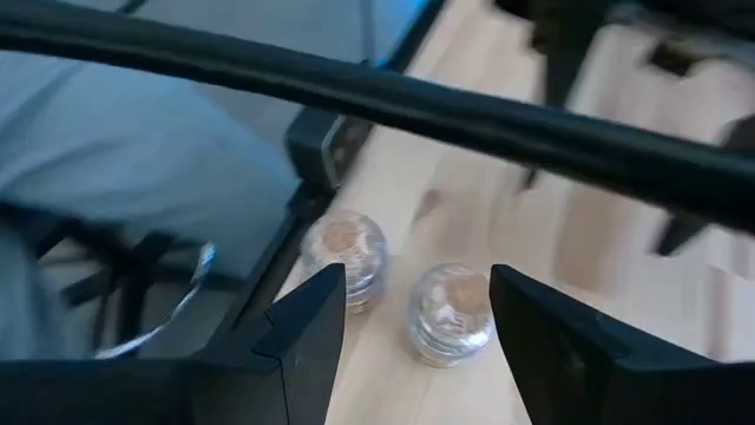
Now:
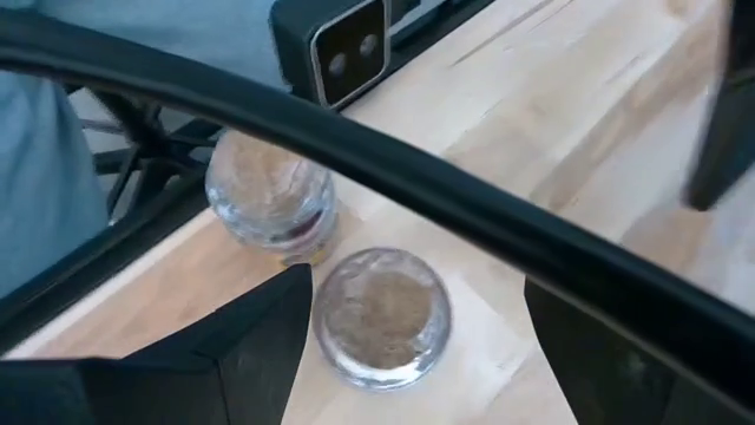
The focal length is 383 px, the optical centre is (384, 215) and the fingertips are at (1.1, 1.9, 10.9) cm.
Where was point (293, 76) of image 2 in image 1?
[308, 173]
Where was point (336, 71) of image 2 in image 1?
[339, 158]
